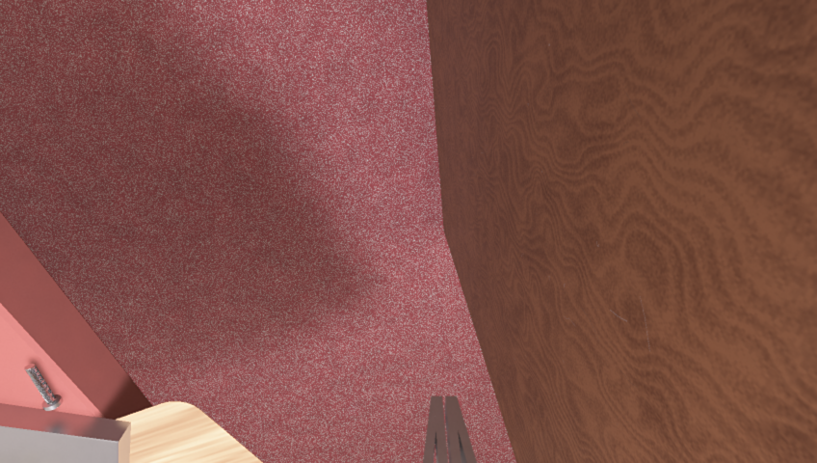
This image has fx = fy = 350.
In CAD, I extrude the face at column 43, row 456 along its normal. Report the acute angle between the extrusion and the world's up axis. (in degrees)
0
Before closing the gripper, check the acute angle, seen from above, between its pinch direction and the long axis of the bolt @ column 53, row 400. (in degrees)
84
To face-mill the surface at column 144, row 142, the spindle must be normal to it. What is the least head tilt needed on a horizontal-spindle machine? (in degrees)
90
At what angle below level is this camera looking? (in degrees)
60
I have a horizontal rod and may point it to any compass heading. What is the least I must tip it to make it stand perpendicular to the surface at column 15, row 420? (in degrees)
0
